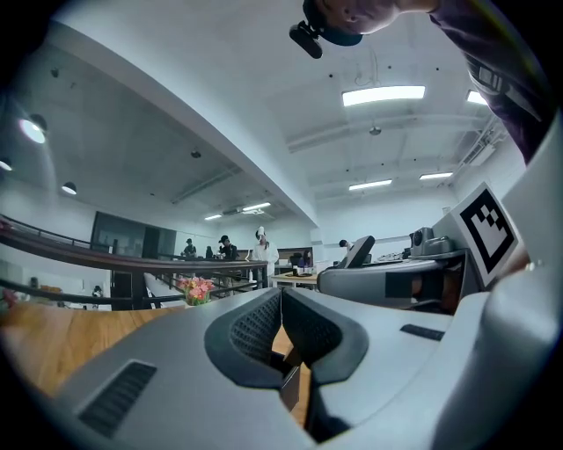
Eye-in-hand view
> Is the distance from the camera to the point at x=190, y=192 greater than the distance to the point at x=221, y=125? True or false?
true
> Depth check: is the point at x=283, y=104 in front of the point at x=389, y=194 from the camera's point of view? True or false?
true
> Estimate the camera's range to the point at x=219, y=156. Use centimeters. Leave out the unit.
320
